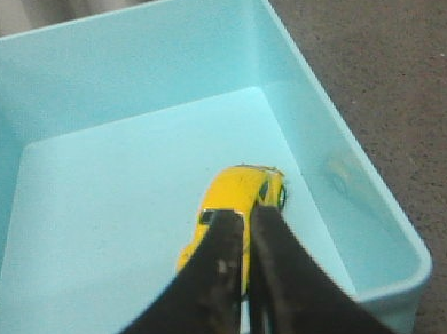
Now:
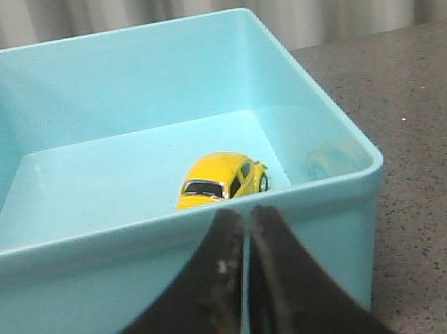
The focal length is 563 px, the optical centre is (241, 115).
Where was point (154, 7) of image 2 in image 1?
out of view
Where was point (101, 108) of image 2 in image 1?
[101, 93]
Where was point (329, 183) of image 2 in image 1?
[377, 300]
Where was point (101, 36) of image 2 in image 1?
[96, 19]
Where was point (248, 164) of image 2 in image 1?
[266, 182]
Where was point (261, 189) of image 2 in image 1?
[280, 203]
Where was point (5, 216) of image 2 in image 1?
[13, 229]
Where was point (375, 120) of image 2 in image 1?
[393, 101]
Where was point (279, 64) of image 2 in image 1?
[298, 73]
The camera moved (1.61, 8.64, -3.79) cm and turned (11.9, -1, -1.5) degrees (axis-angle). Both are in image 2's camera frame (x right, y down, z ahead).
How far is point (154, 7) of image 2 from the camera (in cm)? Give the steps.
Same point in image 1: out of view, so can't triangulate
Estimated depth ≈ 70.3 cm
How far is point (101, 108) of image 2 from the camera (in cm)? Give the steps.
Same point in image 1: (101, 93)
Lens distortion: small
Corrected for the turn = (101, 93) rotated by (-11.9, 1, 1.5) degrees = (109, 207)
Parallax in y = 207 - 108 = 99 px
Pixels from centre = 207 - 115 = 92 px
Depth = (focal length * move down - pixels from centre * move ahead) / parallax = (563 * 8.64 - 92 * (-3.79)) / 99 = (4864.32 - (-348.68)) / 99 = 5213 / 99 = 52.7 cm
